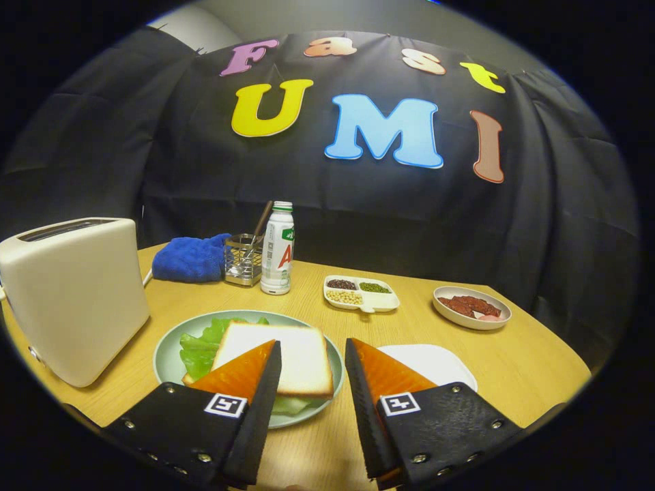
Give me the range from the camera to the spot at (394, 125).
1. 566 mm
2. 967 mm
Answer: 1. 566 mm
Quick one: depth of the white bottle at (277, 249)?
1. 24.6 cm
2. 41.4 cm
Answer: 2. 41.4 cm
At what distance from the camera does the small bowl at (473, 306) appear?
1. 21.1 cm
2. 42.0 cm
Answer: 2. 42.0 cm
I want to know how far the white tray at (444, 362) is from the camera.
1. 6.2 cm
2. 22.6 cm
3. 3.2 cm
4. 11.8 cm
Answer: 2. 22.6 cm
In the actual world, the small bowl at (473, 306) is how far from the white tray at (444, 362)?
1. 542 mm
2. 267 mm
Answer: 2. 267 mm
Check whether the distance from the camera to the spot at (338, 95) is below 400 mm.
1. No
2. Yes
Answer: 1. No
